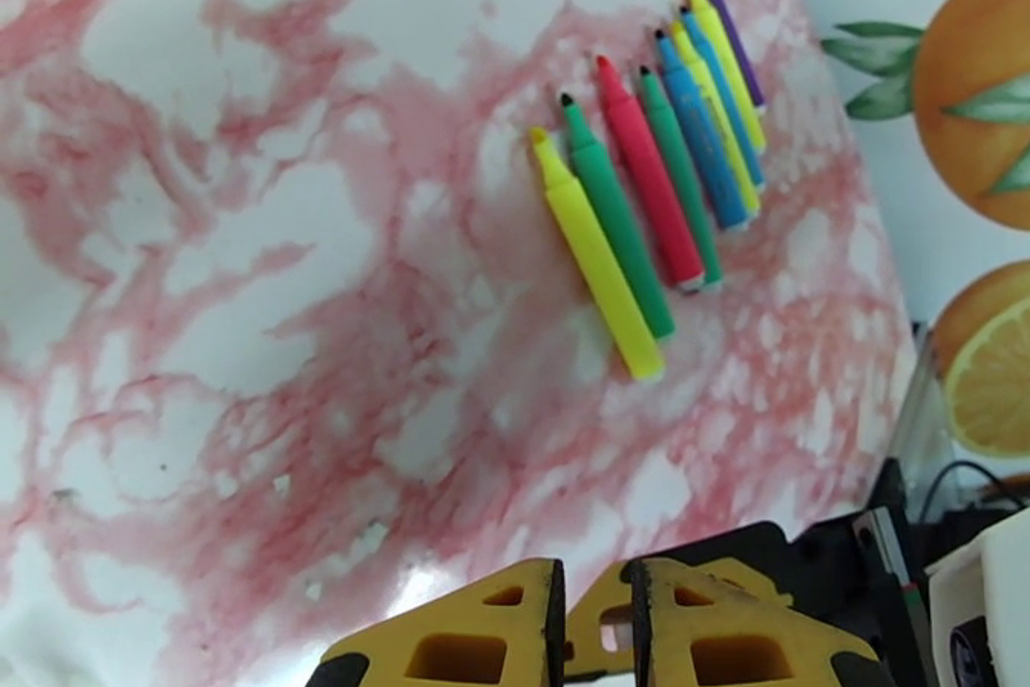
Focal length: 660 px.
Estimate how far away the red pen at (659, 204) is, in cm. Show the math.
True span ≈ 12.3 cm
Edges: (602, 57), (693, 288)
Span in pixels = √((693 − 602)² + (288 − 57)²) = 248 px
Depth = focal length × true span ÷ span in pixels = 660 × 12.3 ÷ 248 = 32.7 cm
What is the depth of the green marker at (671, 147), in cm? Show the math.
True span ≈ 11.8 cm
Edges: (643, 66), (719, 280)
Span in pixels = √((719 − 643)² + (280 − 66)²) = 227 px
Depth = focal length × true span ÷ span in pixels = 660 × 11.8 ÷ 227 = 34.3 cm
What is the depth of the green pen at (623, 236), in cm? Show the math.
True span ≈ 11.8 cm
Edges: (562, 96), (666, 335)
Span in pixels = √((666 − 562)² + (335 − 96)²) = 261 px
Depth = focal length × true span ÷ span in pixels = 660 × 11.8 ÷ 261 = 29.8 cm
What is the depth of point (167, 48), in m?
0.162
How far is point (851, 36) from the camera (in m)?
0.588
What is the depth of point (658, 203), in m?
0.315
